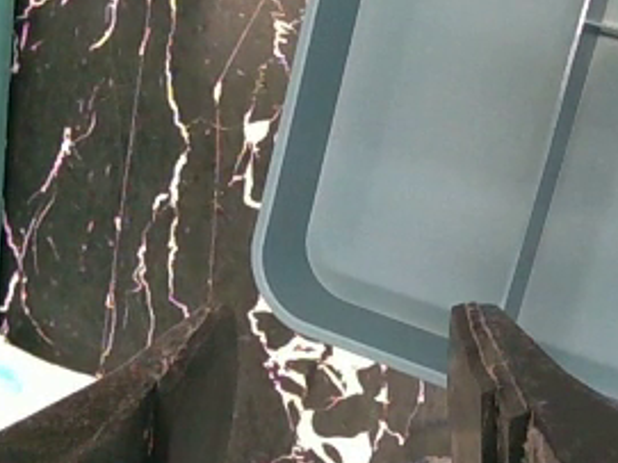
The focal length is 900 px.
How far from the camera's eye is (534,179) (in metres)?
0.260

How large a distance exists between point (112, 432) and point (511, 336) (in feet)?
0.185

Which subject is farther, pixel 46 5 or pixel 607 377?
pixel 46 5

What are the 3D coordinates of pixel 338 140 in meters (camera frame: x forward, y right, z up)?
(0.287, 0.010, 0.029)

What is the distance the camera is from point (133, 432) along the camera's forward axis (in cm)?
9.1

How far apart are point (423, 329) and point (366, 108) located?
72 mm

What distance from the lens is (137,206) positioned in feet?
1.071

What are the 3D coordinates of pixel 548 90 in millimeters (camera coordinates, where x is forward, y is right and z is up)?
(256, 70, 41)

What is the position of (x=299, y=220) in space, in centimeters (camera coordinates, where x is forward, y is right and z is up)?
(28.9, -0.2, 0.4)

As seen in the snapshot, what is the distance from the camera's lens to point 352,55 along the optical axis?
28.1 cm

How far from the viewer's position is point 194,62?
309 mm

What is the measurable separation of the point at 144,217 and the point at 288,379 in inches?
3.04

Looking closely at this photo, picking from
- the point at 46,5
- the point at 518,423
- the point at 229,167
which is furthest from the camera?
the point at 46,5

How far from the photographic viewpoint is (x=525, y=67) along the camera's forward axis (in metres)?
0.258

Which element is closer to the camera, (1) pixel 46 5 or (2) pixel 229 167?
(2) pixel 229 167

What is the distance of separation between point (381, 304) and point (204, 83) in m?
0.096

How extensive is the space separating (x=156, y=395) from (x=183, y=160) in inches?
8.66

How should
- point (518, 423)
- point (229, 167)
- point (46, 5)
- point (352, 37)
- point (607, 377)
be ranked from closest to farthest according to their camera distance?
point (518, 423)
point (607, 377)
point (352, 37)
point (229, 167)
point (46, 5)

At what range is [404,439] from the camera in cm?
29.2

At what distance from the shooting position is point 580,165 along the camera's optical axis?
254mm

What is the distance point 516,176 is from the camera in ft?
0.862

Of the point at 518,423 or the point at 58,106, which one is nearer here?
the point at 518,423

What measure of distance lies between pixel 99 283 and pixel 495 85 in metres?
0.165
